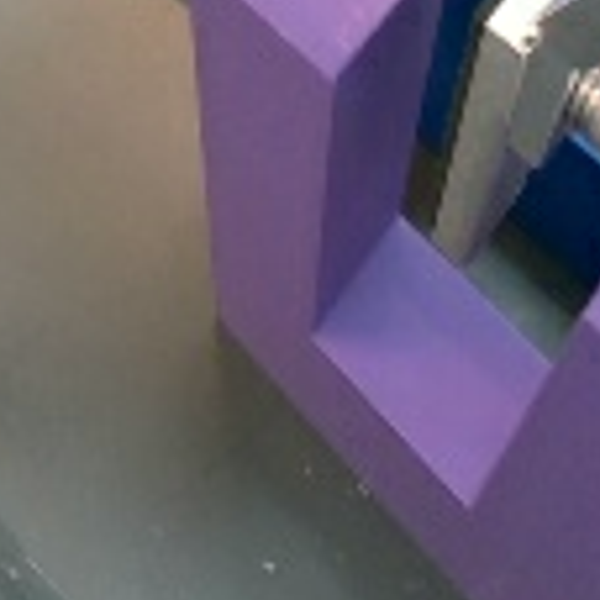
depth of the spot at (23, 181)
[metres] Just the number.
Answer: 0.224
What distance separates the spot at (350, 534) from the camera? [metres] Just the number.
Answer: 0.196
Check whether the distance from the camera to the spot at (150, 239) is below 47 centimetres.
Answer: yes
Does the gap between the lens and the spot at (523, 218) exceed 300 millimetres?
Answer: no
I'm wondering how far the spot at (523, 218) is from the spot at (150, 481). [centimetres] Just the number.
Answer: 10.9
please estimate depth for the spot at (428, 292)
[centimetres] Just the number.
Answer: 17.7
